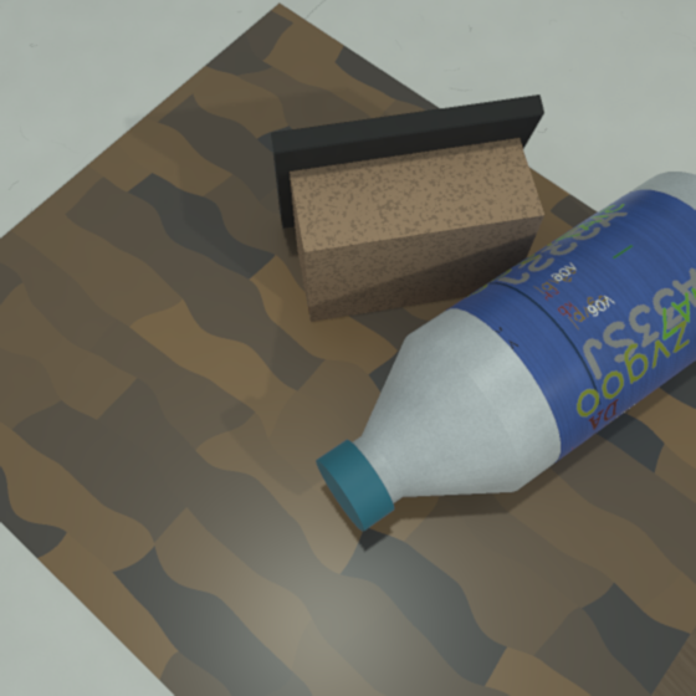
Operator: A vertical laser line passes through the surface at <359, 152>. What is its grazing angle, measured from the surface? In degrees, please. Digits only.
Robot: 12
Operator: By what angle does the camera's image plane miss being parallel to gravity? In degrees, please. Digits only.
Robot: 67
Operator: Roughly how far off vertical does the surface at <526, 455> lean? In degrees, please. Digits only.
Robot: 34
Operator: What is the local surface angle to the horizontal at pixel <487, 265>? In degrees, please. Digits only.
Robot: 90
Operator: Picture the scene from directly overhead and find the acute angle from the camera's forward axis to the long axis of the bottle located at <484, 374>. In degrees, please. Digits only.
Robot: 54
